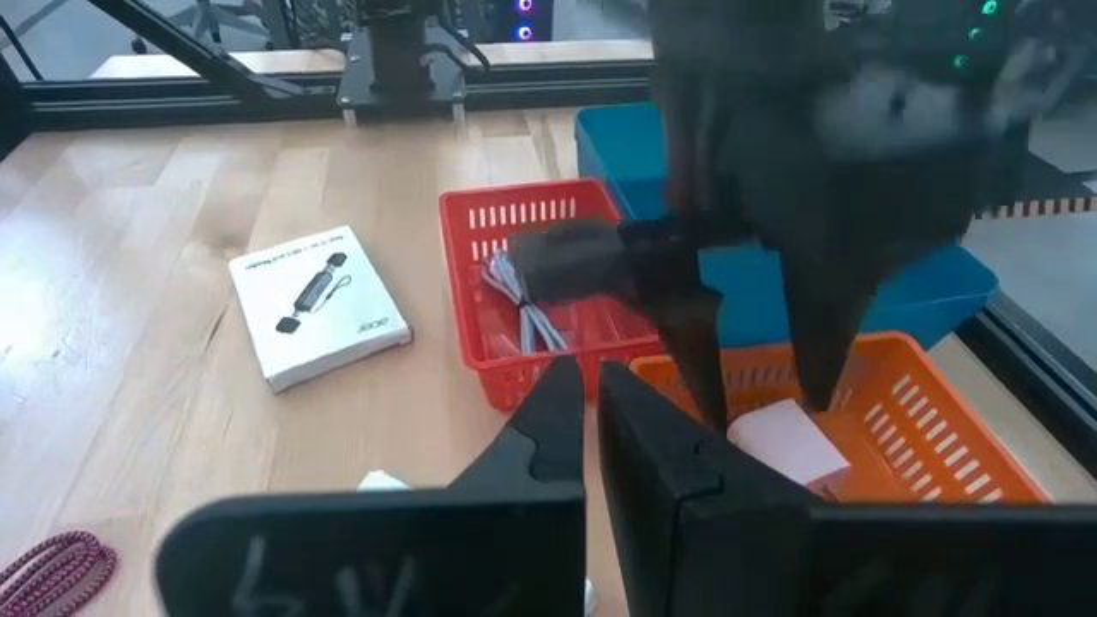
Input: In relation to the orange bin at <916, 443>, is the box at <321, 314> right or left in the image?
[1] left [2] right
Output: [1] left
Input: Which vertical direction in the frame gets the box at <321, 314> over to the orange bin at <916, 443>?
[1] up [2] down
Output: [2] down
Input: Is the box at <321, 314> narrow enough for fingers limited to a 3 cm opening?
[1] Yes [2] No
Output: [2] No
